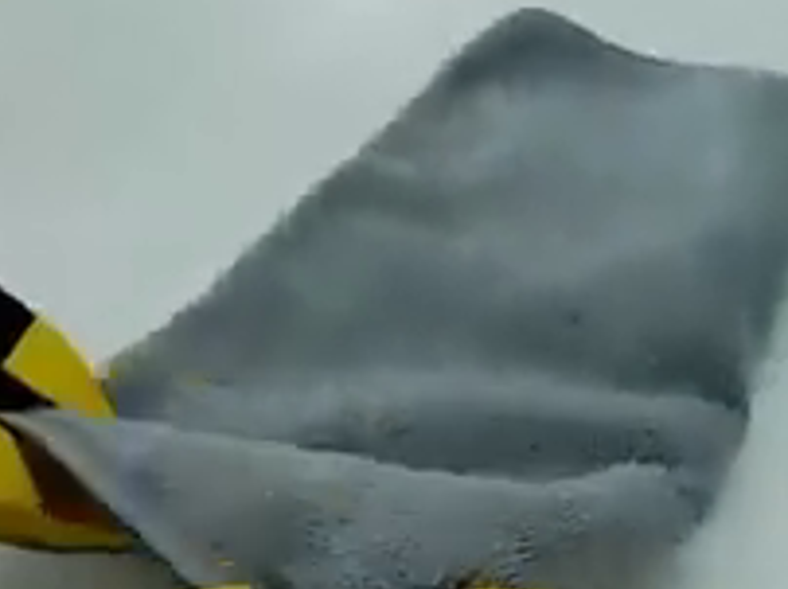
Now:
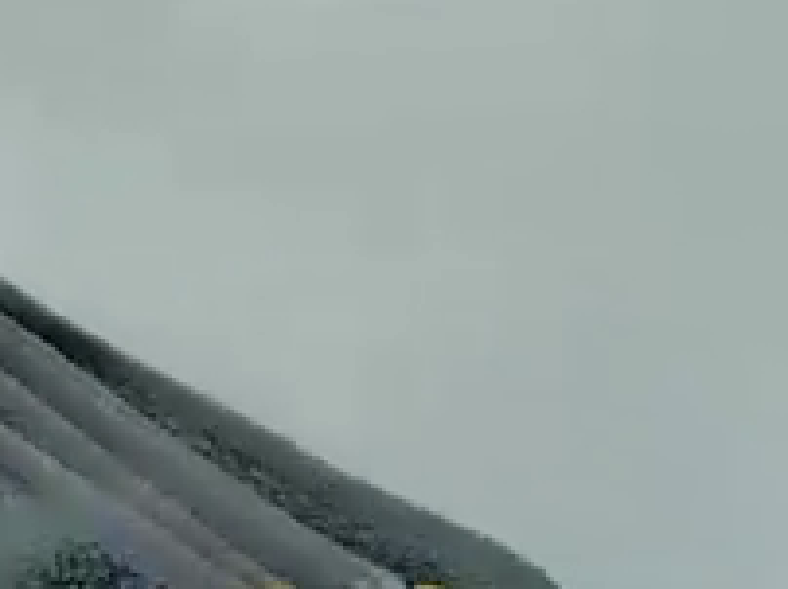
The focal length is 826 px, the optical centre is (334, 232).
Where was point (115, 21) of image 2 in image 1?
[398, 21]
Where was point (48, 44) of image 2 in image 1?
[347, 33]
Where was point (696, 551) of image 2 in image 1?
out of view
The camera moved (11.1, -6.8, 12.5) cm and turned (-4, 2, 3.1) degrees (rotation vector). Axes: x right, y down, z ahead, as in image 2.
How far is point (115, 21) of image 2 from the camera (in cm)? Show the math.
In image 1: (398, 21)
Lens distortion: too large to triangulate
Depth by eye ≈ 34.8 cm
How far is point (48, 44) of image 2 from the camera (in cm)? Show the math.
In image 1: (347, 33)
Lens distortion: too large to triangulate
Depth by eye ≈ 34.5 cm
